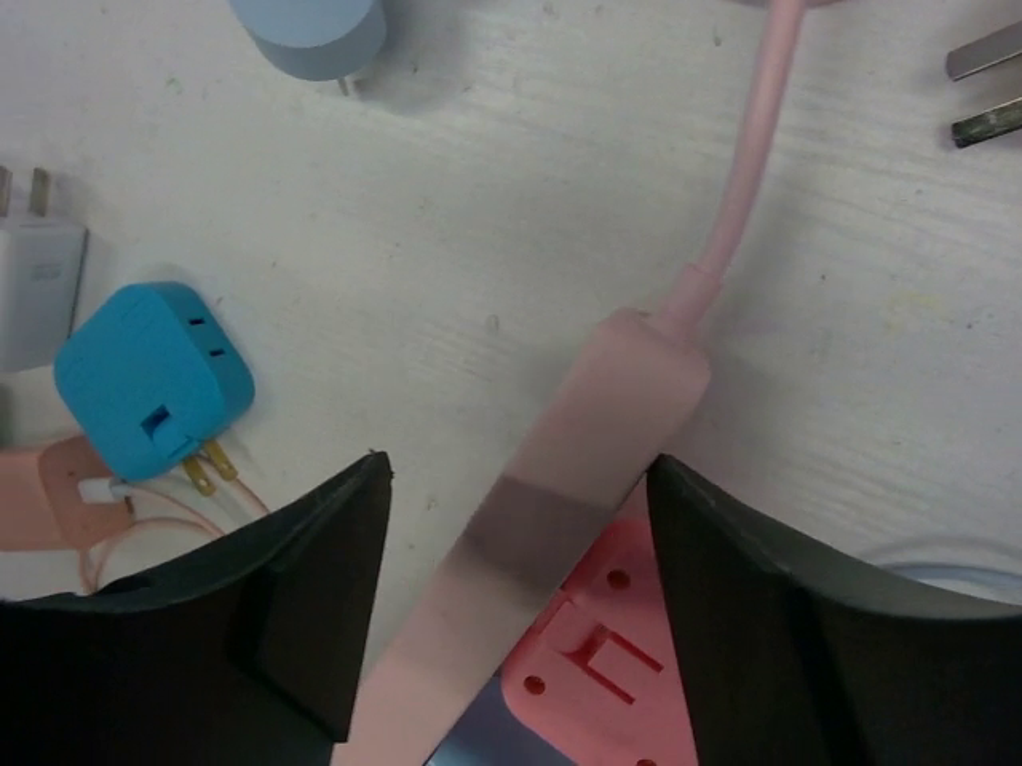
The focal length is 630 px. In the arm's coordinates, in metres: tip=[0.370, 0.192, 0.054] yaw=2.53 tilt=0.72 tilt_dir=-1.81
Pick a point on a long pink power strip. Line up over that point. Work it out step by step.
Long pink power strip: at (636, 382)
Where the gripper would land: (517, 468)
Offset right in the picture ≈ 0.027 m
Offset up in the picture ≈ 0.023 m
Picture right, in the arm's axes = (cos(yaw), sin(yaw)) = (cos(2.53), sin(2.53)) = (-0.819, 0.574)
Picture up, in the arm's axes = (-sin(yaw), cos(yaw)) = (-0.574, -0.819)
Move = offset right × picture right + offset up × picture up = 0.027 × (-0.819, 0.574) + 0.023 × (-0.574, -0.819) = (-0.035, -0.003) m
Goal = tip + move = (0.370, 0.192) + (-0.035, -0.003) = (0.335, 0.189) m
Distance to move = √((-0.035)² + (-0.003)²) = 0.035 m
Lined up already (within 0.02 m)? 0.035 ≥ 0.02, so no
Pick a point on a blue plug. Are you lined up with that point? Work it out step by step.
Blue plug: at (154, 379)
Where the gripper would land: (517, 468)
Offset right in the picture ≈ -0.137 m
Offset up in the picture ≈ 0.009 m
Picture right, in the arm's axes = (cos(yaw), sin(yaw)) = (cos(2.53), sin(2.53)) = (-0.819, 0.574)
Picture up, in the arm's axes = (-sin(yaw), cos(yaw)) = (-0.574, -0.819)
Move = offset right × picture right + offset up × picture up = -0.137 × (-0.819, 0.574) + 0.009 × (-0.574, -0.819) = (0.107, -0.086) m
Goal = tip + move = (0.370, 0.192) + (0.107, -0.086) = (0.477, 0.106) m
Distance to move = √(0.107² + (-0.086)²) = 0.137 m
Lined up (within 0.02 m)? 0.137 ≥ 0.02, so no
